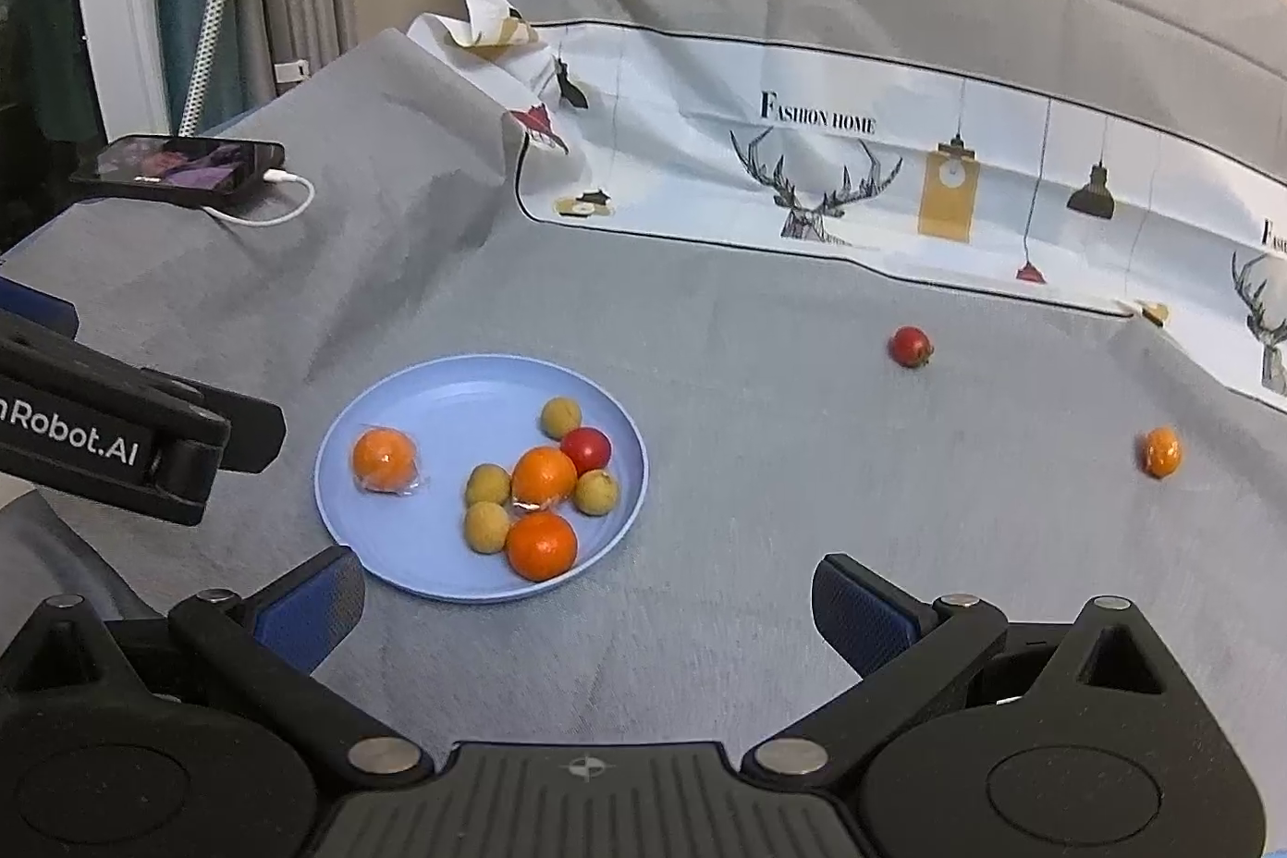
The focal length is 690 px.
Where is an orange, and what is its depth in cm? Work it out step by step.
Position in the image: (541, 546)
Endpoints: (507, 559), (574, 532)
Apparent size = sqrt((574 - 507)^2 + (559 - 532)^2) = 72 px
Actual size ≈ 3.7 cm
Distance = focal length * actual size / apparent size = 690 * 3.7 / 72 = 35.5 cm
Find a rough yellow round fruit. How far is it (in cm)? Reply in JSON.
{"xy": [484, 525], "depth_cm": 36.3}
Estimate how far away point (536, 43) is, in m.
0.65
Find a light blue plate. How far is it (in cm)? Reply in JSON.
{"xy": [469, 412], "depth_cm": 45.0}
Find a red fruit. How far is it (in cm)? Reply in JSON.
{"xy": [587, 446], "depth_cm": 40.9}
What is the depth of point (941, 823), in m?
0.04
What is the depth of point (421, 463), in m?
0.41
